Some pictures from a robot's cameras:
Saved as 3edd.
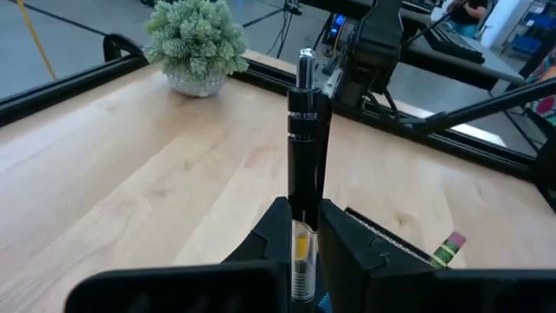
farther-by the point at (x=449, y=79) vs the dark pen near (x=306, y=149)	0.800 meters
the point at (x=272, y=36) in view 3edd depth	3.617 meters
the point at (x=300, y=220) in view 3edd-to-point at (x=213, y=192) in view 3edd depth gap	0.208 meters
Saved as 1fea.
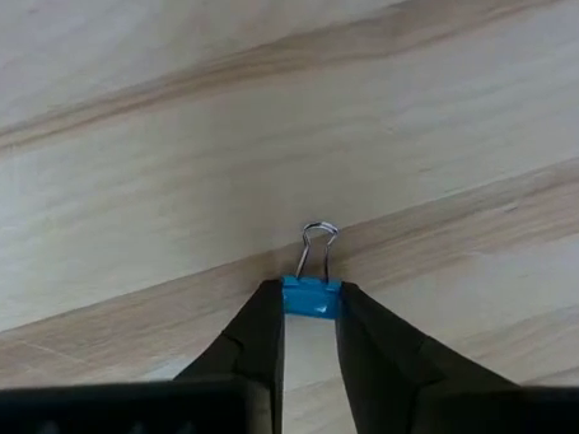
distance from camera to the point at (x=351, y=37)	0.082 meters
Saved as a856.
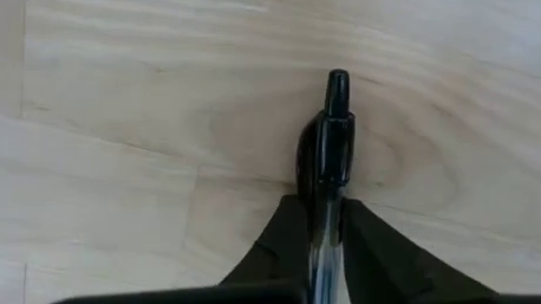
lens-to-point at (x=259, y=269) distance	0.066 meters
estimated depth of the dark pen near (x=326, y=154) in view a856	0.098 meters
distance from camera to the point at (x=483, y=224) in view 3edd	0.372 meters
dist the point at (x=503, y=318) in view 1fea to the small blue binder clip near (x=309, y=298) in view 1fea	0.055 meters
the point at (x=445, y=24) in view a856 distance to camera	0.092 meters
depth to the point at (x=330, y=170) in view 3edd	0.387 meters
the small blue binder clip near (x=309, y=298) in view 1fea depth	0.098 meters
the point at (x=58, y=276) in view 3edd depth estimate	0.208 meters
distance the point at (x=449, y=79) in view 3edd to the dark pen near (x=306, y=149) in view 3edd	0.995 meters
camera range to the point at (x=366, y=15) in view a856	0.092 meters
